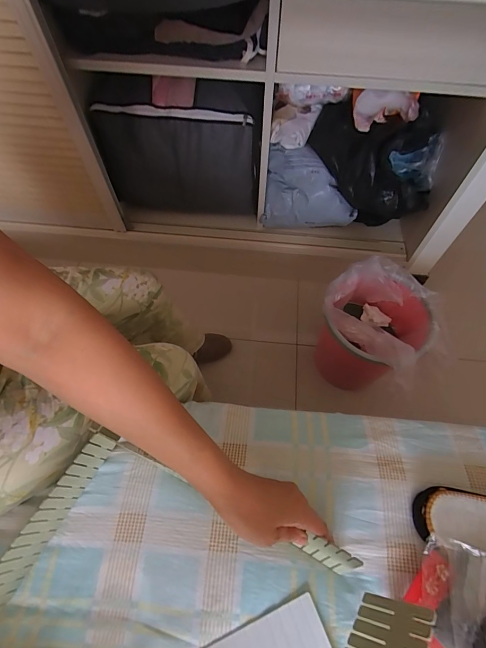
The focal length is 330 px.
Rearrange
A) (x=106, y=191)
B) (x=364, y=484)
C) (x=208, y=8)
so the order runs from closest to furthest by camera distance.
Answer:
(x=364, y=484) < (x=208, y=8) < (x=106, y=191)

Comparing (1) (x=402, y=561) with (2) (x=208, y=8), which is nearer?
(1) (x=402, y=561)

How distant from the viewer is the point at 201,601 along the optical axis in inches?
13.45

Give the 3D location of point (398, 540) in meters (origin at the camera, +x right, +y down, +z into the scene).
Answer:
(0.179, 0.249, 0.368)

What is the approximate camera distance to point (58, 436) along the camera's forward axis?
0.38 metres

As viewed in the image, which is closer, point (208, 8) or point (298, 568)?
point (298, 568)

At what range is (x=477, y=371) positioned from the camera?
998 millimetres

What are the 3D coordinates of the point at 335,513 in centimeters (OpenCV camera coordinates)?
(11.0, 22.6, 38.3)

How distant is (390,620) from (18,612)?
0.38 metres

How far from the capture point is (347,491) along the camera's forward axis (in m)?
0.39

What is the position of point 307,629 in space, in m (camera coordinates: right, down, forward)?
(0.067, 0.313, 0.329)

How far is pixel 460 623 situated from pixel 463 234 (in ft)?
4.95

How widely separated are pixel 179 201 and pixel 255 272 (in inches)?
13.28

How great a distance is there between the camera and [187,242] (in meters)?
1.06

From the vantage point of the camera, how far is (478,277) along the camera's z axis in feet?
4.57

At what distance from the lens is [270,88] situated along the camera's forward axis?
712 millimetres

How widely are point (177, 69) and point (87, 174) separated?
0.35 meters

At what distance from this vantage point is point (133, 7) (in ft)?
2.06

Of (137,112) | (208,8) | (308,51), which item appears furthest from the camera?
(137,112)

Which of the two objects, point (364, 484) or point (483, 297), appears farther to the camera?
point (483, 297)

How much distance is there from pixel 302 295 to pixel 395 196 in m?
0.45

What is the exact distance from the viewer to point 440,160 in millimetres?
894

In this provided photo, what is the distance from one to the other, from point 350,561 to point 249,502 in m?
0.13
